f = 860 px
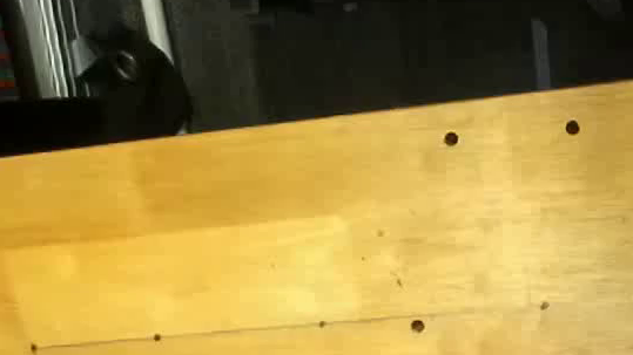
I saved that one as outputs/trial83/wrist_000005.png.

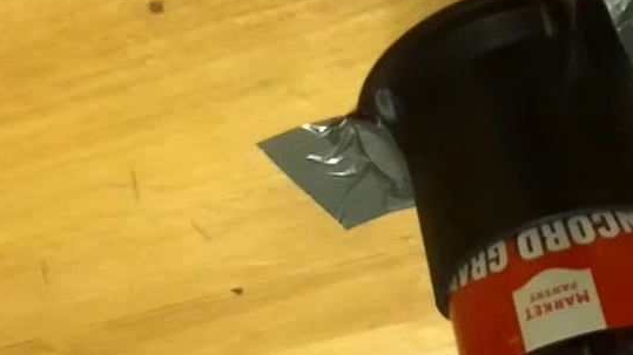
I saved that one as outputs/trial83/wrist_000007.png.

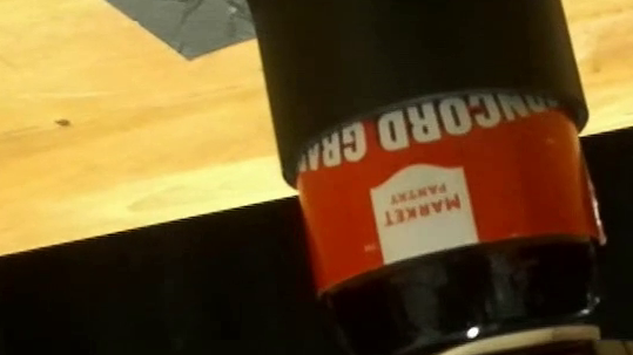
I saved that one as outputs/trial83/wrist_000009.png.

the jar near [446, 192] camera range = 18.3 cm
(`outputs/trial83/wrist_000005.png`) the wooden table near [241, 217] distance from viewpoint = 62.1 cm
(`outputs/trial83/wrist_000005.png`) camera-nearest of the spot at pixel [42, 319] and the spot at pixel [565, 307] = the spot at pixel [565, 307]
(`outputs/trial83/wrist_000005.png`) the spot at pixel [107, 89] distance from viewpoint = 141.5 cm
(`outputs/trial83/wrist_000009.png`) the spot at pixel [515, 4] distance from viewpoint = 20.1 cm
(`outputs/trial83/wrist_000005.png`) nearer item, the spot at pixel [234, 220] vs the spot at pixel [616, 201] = the spot at pixel [616, 201]
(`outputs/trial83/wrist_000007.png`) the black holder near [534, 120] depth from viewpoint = 23.4 cm
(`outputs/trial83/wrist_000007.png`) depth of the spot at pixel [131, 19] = 24.0 cm
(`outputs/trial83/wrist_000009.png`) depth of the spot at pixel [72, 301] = 77.1 cm
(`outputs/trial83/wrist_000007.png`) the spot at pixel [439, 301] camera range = 24.7 cm
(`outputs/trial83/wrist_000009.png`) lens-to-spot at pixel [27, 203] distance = 42.3 cm
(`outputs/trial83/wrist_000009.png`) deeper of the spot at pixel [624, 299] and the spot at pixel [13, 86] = the spot at pixel [624, 299]
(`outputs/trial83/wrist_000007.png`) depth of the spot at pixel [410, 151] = 26.3 cm
